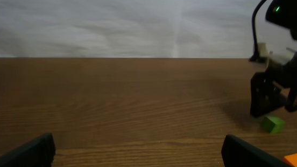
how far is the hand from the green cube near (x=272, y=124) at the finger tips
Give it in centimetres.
37.8 cm
